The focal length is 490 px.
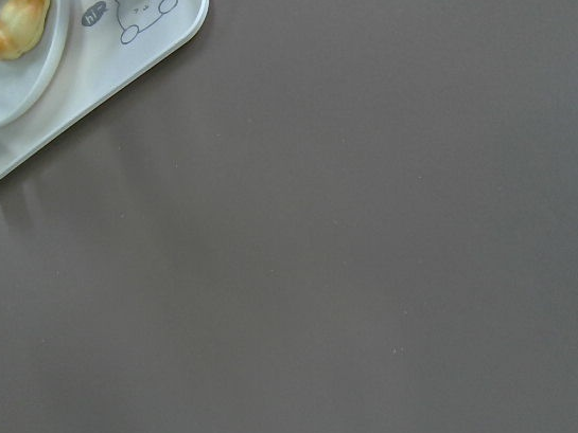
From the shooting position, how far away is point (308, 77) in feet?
1.105

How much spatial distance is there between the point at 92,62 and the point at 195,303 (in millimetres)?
218

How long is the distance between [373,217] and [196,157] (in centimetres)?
14.1

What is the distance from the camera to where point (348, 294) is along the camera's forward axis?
321mm

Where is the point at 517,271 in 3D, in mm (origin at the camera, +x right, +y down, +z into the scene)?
(131, 32, 285)

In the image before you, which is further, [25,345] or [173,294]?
[25,345]

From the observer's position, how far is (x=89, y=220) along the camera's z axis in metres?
0.403

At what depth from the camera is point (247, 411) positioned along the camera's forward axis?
1.128 feet

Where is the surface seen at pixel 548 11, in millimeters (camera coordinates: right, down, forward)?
(149, -118, 284)

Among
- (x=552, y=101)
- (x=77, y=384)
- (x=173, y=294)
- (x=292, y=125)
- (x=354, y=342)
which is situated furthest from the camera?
(x=77, y=384)

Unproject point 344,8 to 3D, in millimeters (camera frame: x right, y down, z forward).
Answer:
(37, -139, 329)

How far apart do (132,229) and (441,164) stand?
0.237 metres

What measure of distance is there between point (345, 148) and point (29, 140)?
28.5 centimetres

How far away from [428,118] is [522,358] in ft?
0.498

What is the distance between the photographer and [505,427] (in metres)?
0.284

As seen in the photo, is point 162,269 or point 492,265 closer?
point 492,265

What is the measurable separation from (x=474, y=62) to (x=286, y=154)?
13.1cm

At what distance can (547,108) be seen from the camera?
28.2cm

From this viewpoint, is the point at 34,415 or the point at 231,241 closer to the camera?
the point at 231,241

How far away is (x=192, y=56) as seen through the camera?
0.372 metres

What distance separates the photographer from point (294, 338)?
0.333 m

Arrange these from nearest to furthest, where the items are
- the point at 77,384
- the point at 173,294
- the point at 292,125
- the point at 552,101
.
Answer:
the point at 552,101
the point at 292,125
the point at 173,294
the point at 77,384

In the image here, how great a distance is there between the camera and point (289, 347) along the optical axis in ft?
1.097
